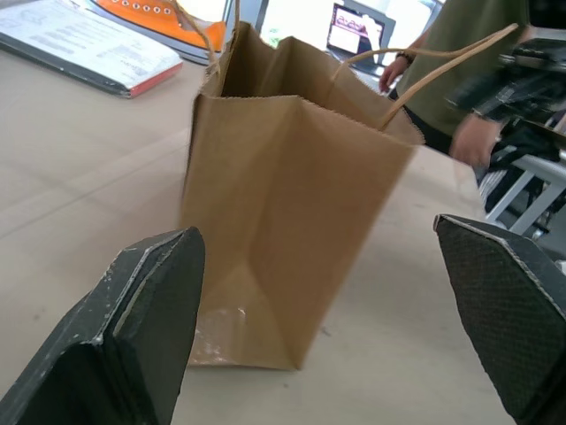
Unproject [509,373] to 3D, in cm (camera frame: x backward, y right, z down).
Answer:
(-6.8, 4.5, 3.2)

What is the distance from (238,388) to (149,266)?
0.144m

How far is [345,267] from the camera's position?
16.9cm

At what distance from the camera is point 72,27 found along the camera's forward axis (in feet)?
1.552

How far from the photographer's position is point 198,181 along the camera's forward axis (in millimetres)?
150

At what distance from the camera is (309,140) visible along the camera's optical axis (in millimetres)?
161

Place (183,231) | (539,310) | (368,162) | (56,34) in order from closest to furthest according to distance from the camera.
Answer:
(539,310)
(183,231)
(368,162)
(56,34)

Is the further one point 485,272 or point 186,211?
point 186,211

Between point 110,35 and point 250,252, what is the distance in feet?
1.527

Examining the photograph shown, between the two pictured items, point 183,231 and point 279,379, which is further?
point 279,379

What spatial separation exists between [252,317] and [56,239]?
0.140 m

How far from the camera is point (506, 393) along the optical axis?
2.74 inches

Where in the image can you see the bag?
(292, 220)

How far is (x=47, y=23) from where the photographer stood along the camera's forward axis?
1.494 feet

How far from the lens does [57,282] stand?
0.205 metres

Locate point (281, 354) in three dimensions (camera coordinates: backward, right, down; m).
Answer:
(-0.207, -0.001, 0.084)

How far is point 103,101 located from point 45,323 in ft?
1.002

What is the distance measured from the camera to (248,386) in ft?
0.616
